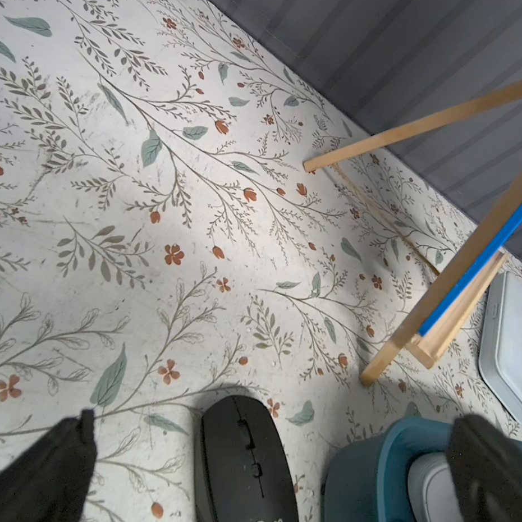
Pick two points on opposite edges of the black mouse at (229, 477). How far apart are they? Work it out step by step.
True size ≈ 6.0 cm
Endpoints: (194, 479), (290, 475)
Size in pixels = √((290 − 194)² + (479 − 475)²) = 96 px
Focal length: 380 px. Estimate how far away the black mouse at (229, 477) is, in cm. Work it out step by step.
Distance = focal length × true size ÷ size in pixels = 380 × 6.0 ÷ 96 = 23.8 cm
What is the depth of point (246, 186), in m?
0.365
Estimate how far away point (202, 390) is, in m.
0.254
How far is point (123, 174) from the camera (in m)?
0.292
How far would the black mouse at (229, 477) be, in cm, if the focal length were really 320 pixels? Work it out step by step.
Distance = focal length × true size ÷ size in pixels = 320 × 6.0 ÷ 96 = 20.0 cm
